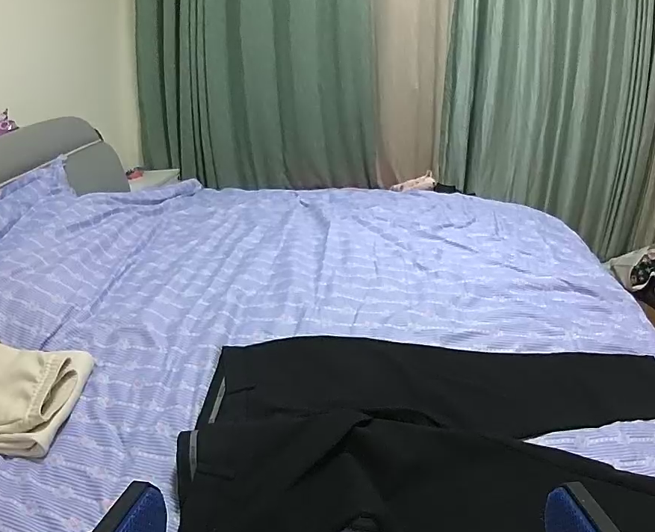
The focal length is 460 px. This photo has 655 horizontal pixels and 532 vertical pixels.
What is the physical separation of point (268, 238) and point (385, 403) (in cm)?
71.2

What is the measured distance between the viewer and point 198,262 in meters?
1.151

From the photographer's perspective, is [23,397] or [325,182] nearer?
[23,397]

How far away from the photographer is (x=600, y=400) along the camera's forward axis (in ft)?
2.266

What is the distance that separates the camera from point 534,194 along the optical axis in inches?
95.75

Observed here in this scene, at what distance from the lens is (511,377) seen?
74.5cm

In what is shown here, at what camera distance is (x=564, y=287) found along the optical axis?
43.09 inches

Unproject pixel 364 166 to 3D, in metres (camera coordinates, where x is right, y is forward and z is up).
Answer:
(0.199, 2.562, 0.564)

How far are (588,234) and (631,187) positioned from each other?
16.57 inches

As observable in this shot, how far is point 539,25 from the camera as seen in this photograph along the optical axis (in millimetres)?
2037

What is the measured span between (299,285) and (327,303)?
0.102m

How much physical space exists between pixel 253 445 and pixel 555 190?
2460 millimetres

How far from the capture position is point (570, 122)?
2259mm

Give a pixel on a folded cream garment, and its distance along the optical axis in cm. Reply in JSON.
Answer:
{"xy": [2, 405], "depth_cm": 62.0}

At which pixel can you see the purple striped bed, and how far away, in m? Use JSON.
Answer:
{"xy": [323, 267], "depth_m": 1.111}

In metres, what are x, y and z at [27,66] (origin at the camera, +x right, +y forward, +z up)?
(-1.321, 1.592, 0.960)

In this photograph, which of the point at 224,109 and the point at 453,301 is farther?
the point at 224,109

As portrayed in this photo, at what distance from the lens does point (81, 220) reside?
3.948 ft

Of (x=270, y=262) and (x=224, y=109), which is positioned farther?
(x=224, y=109)
